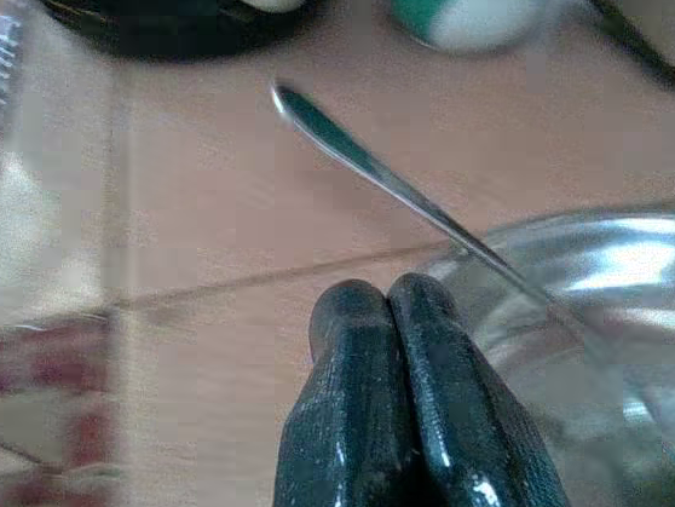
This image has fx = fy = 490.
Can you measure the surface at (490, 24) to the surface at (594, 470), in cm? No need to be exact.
18 cm.
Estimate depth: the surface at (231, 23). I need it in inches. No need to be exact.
8 in.
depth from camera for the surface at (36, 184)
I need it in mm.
193 mm.
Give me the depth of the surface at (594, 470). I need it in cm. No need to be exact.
13 cm.
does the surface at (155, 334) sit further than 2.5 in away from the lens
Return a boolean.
True
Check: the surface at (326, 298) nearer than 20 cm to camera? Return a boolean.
True
